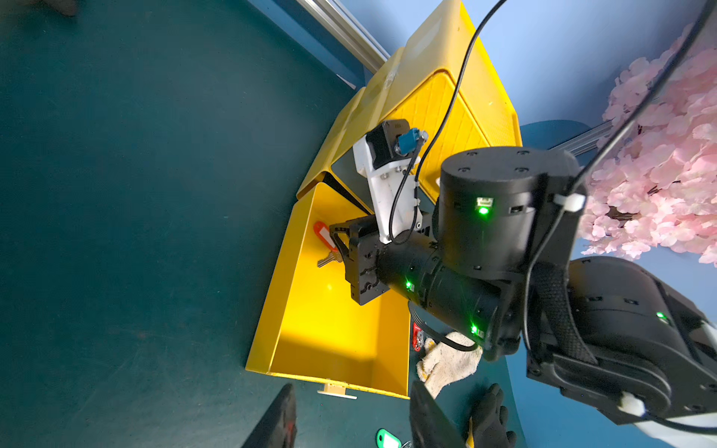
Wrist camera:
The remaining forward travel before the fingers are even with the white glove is 9.2 inches.
